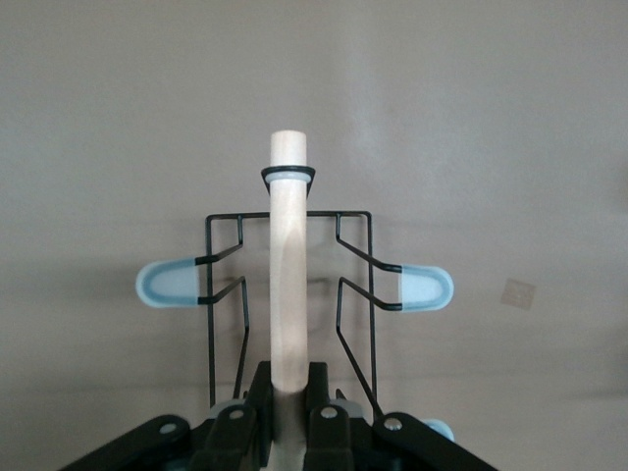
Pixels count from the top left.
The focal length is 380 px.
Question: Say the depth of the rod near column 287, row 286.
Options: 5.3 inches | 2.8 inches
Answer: 5.3 inches

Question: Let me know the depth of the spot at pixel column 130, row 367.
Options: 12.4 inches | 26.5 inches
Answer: 12.4 inches

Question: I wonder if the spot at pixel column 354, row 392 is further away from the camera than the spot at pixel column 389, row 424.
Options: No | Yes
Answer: Yes

